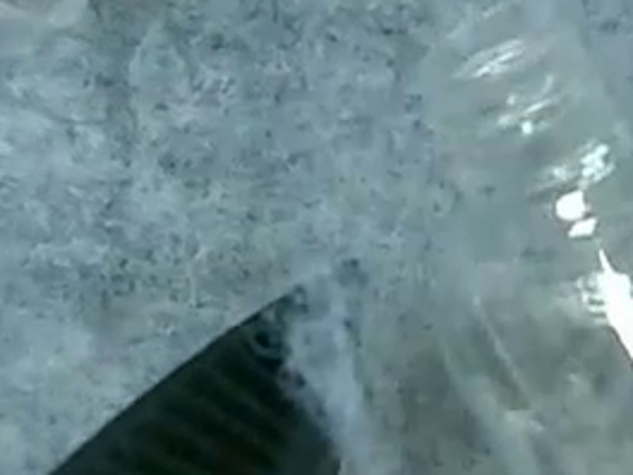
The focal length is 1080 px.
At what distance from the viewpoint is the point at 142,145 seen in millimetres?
134

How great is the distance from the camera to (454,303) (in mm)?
140

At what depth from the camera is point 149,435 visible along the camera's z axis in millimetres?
105

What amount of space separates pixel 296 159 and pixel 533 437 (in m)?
0.051

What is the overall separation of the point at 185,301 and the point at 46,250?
0.019 metres

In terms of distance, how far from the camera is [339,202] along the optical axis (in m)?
0.135

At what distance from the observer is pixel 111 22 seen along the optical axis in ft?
0.415

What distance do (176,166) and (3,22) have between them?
0.086 ft

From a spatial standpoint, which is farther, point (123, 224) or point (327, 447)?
point (123, 224)

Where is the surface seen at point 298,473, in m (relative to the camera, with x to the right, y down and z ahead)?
(-0.002, 0.023, 0.109)

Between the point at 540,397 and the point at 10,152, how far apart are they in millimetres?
73

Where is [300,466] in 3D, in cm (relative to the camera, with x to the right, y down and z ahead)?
(-0.1, 2.3, 11.0)

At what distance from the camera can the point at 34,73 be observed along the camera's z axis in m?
0.131

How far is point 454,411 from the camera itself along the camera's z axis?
0.149 meters

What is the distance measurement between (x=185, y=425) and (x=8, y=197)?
48 mm

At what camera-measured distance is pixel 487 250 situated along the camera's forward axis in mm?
135

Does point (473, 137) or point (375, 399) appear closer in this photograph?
point (473, 137)

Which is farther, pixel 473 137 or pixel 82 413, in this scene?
pixel 82 413

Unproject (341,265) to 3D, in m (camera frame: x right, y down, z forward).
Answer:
(0.003, 0.003, 0.139)

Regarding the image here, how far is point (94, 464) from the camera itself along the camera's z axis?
100mm
